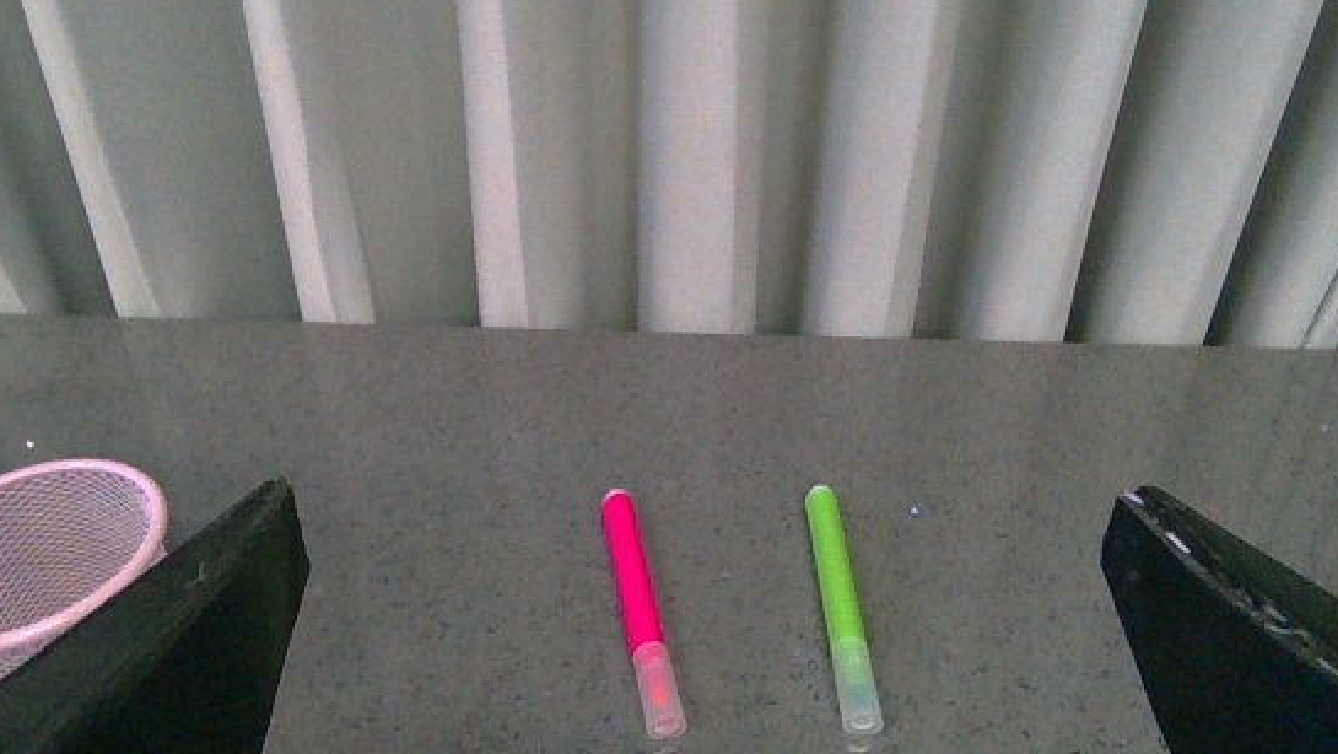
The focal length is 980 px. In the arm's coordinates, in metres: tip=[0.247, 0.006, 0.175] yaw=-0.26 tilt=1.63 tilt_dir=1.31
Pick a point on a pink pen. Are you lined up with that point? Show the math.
Pink pen: at (641, 620)
Going straight down, the gripper lands: below the picture
Error right in the picture ≈ 0.000 m
Error up in the picture ≈ 0.234 m
Picture right, in the arm's axes = (cos(yaw), sin(yaw)) = (cos(-0.26), sin(-0.26)) = (0.966, -0.257)
Picture up, in the arm's axes = (-sin(yaw), cos(yaw)) = (0.257, 0.966)
Move = error right · picture right + error up · picture up = 0.000 · (0.966, -0.257) + 0.234 · (0.257, 0.966) = (0.060, 0.226) m
Goal = tip + move = (0.247, 0.006) + (0.060, 0.226) = (0.307, 0.232) m
Distance to move = √(0.060² + 0.226²) = 0.234 m
Lined up (within 0.02 m)? 0.234 ≥ 0.02, so no
